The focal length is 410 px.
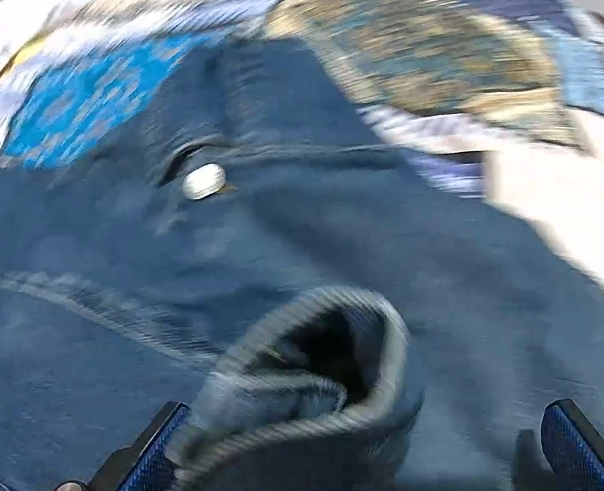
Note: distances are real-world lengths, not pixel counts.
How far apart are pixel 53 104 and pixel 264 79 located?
261 mm

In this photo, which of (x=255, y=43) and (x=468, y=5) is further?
(x=468, y=5)

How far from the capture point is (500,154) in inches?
8.42

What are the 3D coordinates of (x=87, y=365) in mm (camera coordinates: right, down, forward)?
(-101, 51, 164)

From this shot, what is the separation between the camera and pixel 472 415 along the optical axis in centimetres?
13.2

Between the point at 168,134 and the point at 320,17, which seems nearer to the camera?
the point at 168,134

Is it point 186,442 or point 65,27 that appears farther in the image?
point 65,27

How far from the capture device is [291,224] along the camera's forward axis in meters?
0.192

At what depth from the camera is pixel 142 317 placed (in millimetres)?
179

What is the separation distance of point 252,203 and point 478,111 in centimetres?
15.2

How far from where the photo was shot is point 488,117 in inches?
9.13

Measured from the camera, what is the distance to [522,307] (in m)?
0.140

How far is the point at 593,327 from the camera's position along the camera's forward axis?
0.128m

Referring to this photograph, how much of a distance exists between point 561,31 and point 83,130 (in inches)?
18.99

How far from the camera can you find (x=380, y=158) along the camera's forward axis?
18.6 centimetres

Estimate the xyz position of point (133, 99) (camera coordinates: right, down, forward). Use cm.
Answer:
(-14.9, -12.7, 31.8)

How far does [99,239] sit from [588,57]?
1.470ft

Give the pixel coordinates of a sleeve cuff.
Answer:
(323,367)
